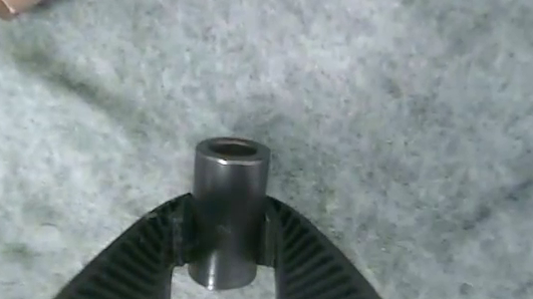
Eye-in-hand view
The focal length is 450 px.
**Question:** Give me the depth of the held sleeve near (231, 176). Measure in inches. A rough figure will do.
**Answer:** 4 in or so.

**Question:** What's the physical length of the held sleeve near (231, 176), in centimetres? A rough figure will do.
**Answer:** Estimated 4 cm.

